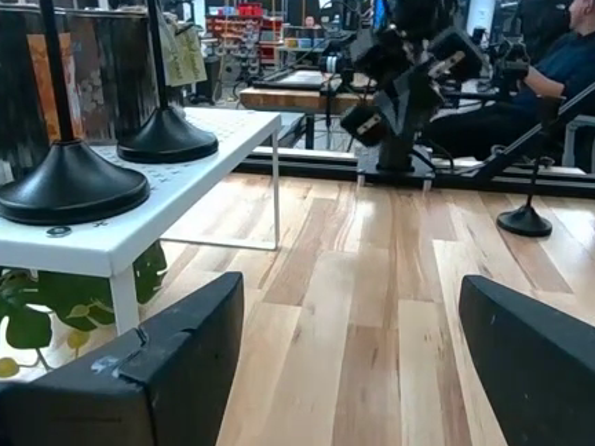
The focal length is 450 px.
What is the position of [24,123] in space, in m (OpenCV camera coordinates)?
(-0.151, -0.055, 0.251)

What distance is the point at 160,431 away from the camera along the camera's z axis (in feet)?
0.20

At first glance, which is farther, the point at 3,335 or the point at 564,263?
the point at 564,263

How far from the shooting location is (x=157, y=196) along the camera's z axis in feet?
0.84

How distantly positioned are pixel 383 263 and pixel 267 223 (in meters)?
0.17

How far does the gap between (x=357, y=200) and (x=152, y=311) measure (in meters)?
0.37

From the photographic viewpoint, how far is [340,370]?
35.1 centimetres

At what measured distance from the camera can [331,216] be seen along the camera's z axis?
632 millimetres

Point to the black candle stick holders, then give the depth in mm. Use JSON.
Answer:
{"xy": [73, 186], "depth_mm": 223}

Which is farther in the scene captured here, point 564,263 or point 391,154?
point 391,154

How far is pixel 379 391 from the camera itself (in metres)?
0.33

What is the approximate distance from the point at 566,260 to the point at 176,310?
553 millimetres

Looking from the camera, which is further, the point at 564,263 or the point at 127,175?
the point at 564,263

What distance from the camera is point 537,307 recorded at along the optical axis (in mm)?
84

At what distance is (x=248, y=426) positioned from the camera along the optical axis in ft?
1.00

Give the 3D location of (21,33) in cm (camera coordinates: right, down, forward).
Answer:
(-14.4, -9.9, 23.8)

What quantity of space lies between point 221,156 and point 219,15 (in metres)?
3.46

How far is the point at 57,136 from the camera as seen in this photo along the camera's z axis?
0.26 meters
